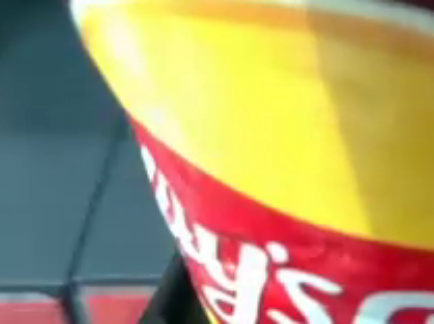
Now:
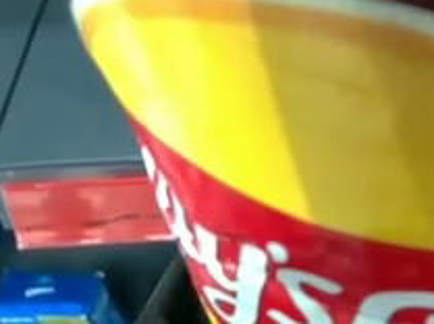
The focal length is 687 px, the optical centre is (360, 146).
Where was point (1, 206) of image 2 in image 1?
[83, 315]
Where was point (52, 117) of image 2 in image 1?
[131, 230]
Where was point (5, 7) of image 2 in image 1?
[91, 116]
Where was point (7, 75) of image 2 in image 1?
[92, 186]
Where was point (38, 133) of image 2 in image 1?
[118, 247]
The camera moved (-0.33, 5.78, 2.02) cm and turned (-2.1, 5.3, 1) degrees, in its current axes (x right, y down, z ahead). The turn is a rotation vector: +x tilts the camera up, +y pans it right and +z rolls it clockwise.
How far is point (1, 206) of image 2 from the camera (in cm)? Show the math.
Same point in image 1: (83, 315)
Lens distortion: small
Corrected for the turn = (83, 315) rotated by (2.1, -5.3, -1) degrees = (12, 301)
Parallax in y = 301 − 206 = 95 px
Pixels from centre = 301 − 146 = 155 px
Depth = (focal length × move down − pixels from centre × move ahead) / parallax = (687 × 5.78 − 155 × 2.02) / 95 = (3970.86 − 313.1) / 95 = 3657.76 / 95 = 38.5 cm
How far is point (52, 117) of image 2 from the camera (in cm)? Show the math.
Same point in image 1: (131, 230)
Lens distortion: small
Corrected for the turn = (131, 230) rotated by (2.1, -5.3, -1) degrees = (60, 212)
Parallax in y = 212 − 117 = 95 px
Pixels from centre = 212 − 146 = 66 px
Depth = (focal length × move down − pixels from centre × move ahead) / parallax = (687 × 5.78 − 66 × 2.02) / 95 = (3970.86 − 133.32) / 95 = 3837.54 / 95 = 40.4 cm
